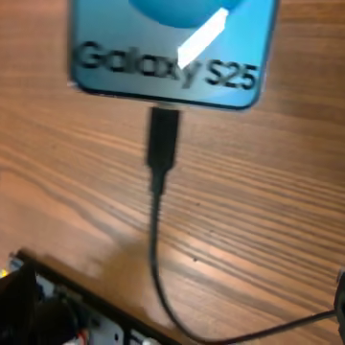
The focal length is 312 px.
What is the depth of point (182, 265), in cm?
34.1
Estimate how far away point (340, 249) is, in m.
0.260
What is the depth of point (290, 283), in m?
0.284
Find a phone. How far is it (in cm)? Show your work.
Pixel: (172, 43)
Edge pixels: (68, 55), (267, 55)
Size in pixels = 267 - 68 = 199 px
True size ≈ 6.7 cm
Distance = focal length · true size / size in pixels = 312 · 6.7 / 199 = 10.5 cm
